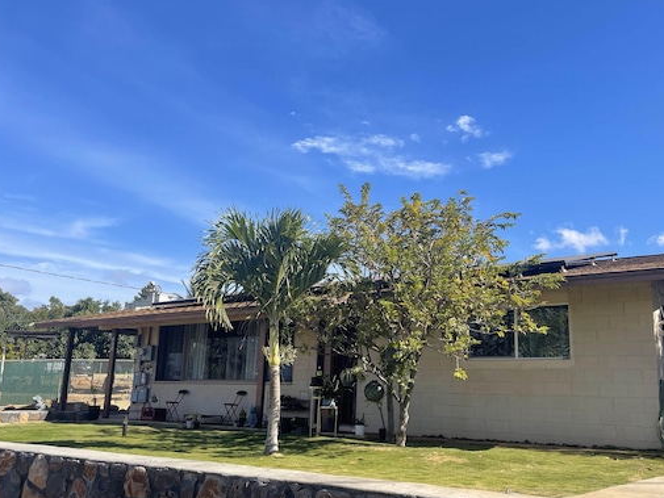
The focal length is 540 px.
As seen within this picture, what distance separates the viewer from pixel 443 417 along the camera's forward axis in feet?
34.5

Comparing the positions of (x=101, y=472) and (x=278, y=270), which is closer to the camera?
(x=101, y=472)

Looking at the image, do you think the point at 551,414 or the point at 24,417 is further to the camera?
the point at 24,417

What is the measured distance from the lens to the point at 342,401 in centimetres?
1233

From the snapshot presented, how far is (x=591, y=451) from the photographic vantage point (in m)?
8.37

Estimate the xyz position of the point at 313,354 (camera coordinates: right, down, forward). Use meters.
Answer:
(-0.42, 2.48, 12.65)

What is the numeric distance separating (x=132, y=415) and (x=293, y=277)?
34.0ft

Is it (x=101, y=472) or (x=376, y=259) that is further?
(x=376, y=259)

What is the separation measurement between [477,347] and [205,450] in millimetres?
5342

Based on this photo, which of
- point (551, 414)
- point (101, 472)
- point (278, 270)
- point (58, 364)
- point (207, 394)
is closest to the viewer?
point (101, 472)

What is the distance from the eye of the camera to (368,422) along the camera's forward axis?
11409 millimetres

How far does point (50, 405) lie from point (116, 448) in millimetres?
11596

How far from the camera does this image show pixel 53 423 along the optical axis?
13.9 metres

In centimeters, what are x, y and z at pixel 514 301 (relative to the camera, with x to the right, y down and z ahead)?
(294, 84, 847)

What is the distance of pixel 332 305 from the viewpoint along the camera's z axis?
9.43 m

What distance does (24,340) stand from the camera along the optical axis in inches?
1653

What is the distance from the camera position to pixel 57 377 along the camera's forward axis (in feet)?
65.1

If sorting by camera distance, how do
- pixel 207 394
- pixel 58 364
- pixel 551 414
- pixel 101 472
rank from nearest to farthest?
pixel 101 472
pixel 551 414
pixel 207 394
pixel 58 364

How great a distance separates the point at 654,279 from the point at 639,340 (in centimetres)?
124

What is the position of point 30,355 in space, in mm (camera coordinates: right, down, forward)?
(-22765, 8119, 42064)

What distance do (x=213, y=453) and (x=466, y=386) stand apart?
5062 mm

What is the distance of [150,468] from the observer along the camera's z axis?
153 inches

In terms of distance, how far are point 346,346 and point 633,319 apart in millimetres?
5174
